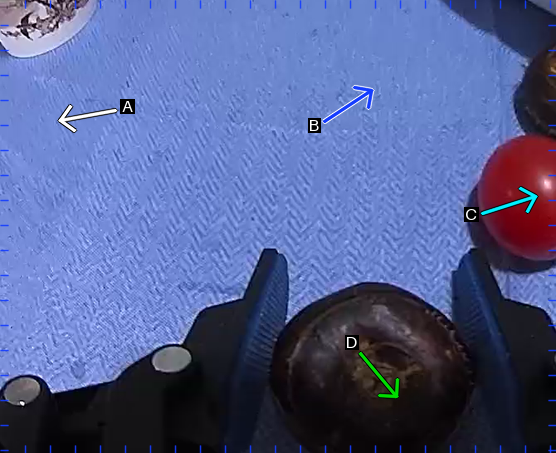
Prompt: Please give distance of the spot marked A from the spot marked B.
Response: ~0.114 metres

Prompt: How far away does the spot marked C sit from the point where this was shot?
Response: ~0.106 metres

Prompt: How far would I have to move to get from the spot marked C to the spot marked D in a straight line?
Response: ~0.055 metres

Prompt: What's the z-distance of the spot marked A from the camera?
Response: ~0.177 metres

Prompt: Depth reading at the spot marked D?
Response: ~0.095 metres

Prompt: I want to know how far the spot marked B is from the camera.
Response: ~0.161 metres

